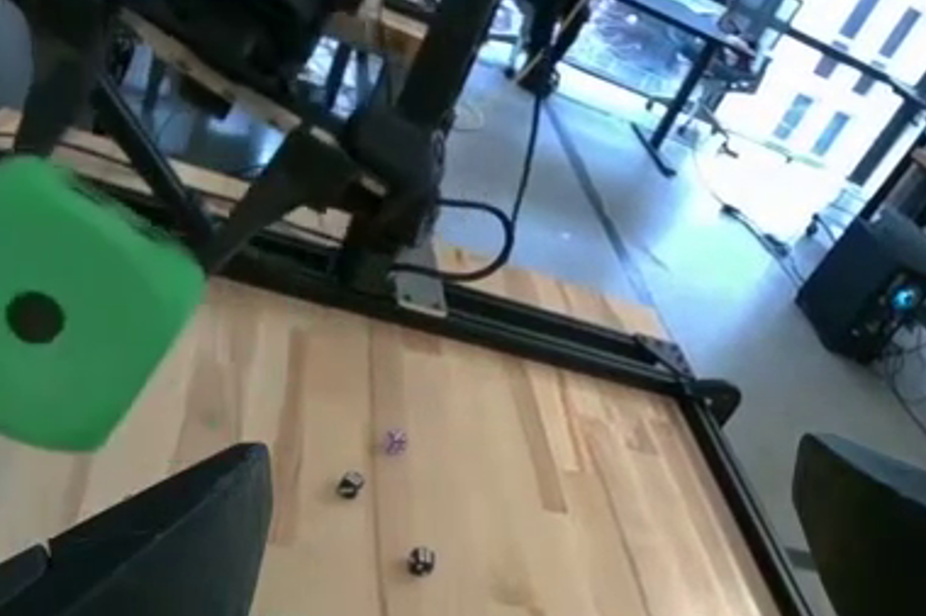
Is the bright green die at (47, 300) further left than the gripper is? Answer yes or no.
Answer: Yes
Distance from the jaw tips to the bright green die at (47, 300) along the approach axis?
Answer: Approx. 14.5 centimeters
